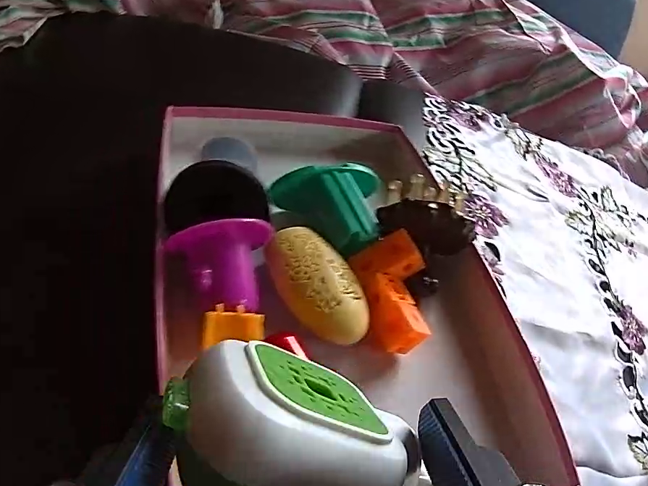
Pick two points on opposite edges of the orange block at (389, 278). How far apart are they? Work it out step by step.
Physical size ~ 6.6 cm
Edges: (381, 237), (406, 354)
Apparent size = sqrt((406 - 381)**2 + (354 - 237)**2) = 120 px
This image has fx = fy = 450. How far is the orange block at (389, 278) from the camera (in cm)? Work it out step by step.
Distance from the camera = focal length * physical size / apparent size = 450 * 6.6 / 120 = 24.8 cm
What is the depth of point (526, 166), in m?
0.446
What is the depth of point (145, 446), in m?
0.090
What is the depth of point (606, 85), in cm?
54.1
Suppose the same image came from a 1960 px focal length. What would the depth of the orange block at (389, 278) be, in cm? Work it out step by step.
Distance from the camera = focal length * physical size / apparent size = 1960 * 6.6 / 120 = 107.8 cm
